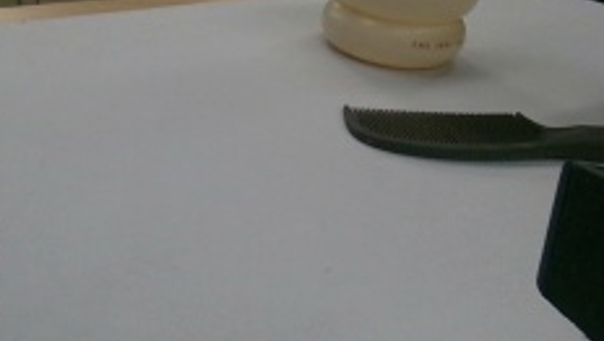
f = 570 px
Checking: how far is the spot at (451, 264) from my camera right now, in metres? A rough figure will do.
0.24 metres
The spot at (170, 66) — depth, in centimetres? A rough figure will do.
36 centimetres
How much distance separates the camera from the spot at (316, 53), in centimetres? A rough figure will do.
42 centimetres
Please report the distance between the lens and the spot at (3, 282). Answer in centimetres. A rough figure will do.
18 centimetres
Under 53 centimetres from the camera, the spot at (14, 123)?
Yes
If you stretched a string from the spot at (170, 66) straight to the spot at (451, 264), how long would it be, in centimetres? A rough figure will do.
22 centimetres
